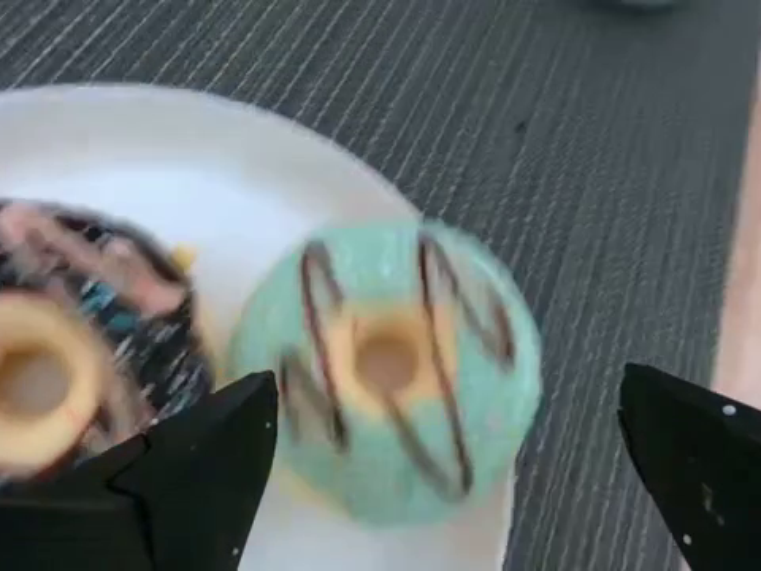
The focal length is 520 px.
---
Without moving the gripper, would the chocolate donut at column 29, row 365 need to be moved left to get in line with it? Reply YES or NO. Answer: NO
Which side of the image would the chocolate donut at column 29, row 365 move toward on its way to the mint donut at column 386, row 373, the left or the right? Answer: right
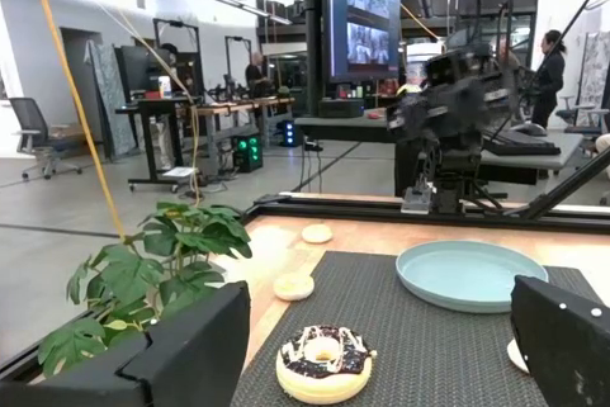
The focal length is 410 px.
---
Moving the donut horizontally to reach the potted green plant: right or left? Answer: left
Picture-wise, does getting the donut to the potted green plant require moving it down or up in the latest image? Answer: up
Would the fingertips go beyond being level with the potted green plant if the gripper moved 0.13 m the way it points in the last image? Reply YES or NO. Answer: NO
